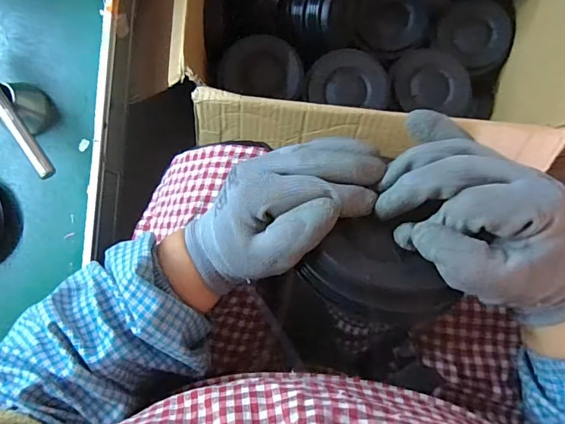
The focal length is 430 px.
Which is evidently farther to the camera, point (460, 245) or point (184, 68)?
point (184, 68)

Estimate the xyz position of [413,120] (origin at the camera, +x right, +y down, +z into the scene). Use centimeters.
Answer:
(8.4, -6.1, 30.7)

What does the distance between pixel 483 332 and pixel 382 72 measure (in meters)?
0.413

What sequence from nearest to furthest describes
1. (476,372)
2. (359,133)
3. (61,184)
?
1. (476,372)
2. (61,184)
3. (359,133)

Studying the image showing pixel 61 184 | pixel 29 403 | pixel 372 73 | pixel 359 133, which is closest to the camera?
pixel 29 403

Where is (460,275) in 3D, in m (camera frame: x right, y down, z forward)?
(0.097, 0.036, 0.263)

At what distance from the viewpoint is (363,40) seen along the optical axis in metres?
0.717

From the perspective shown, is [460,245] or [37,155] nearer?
[460,245]

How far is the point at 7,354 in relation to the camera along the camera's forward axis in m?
0.272

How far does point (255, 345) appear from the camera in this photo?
0.376 m

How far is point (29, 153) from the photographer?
40.8 cm

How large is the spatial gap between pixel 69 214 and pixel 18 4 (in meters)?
0.263

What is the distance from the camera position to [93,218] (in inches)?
18.76

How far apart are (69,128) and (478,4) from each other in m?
0.635

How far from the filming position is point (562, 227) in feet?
0.891

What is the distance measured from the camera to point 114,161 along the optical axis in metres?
0.608

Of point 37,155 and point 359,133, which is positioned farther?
point 359,133

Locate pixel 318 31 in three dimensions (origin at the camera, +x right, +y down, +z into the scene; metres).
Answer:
(0.045, -0.253, 0.624)

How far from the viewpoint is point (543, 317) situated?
0.305 metres

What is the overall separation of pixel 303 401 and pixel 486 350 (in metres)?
0.195

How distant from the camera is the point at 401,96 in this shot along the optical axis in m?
0.695

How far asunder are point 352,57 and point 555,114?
28.0 centimetres

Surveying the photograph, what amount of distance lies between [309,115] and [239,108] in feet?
0.273
